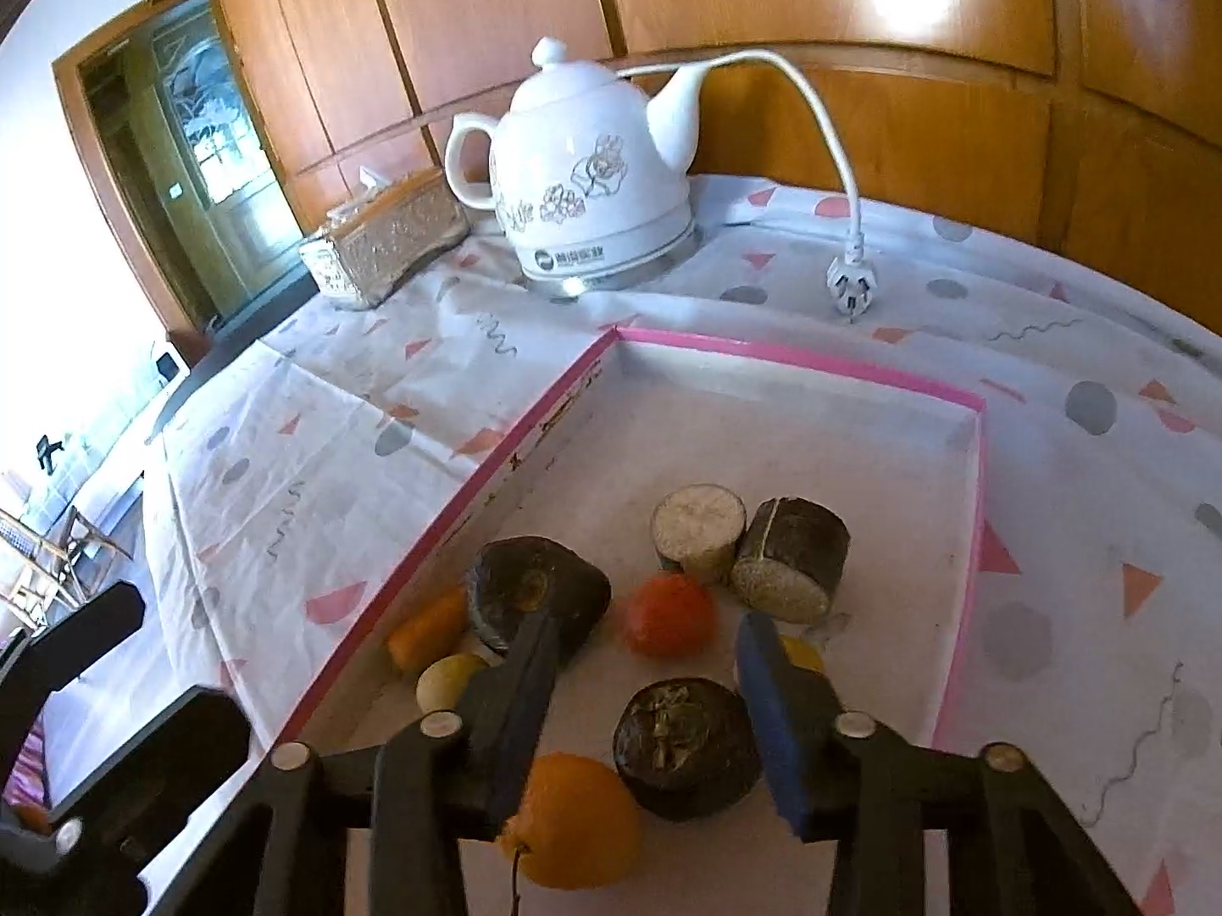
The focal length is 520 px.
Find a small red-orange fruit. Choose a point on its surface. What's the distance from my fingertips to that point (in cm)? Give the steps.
Where the fingertips would meet: at (650, 627), depth ≈ 12.9 cm
Small red-orange fruit: at (669, 613), depth ≈ 15.8 cm
Forward = object depth - fingertip depth = 15.8 - 12.9 = 2.9 cm
Right of the fingertips ≈ 0.6 cm
Down from the fingertips ≈ 0.3 cm
Distance = √(forward² + right² + down²) = √(2.9² + 0.6² + 0.3²) = 3.0 cm
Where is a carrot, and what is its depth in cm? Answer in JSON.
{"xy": [430, 628], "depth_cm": 17.3}
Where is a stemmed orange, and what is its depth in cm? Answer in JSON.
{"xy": [586, 823], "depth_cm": 10.6}
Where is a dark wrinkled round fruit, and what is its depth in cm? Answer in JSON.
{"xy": [688, 751], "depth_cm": 12.6}
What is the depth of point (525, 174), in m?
0.303
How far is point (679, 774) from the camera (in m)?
0.122
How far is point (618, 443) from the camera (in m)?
0.243
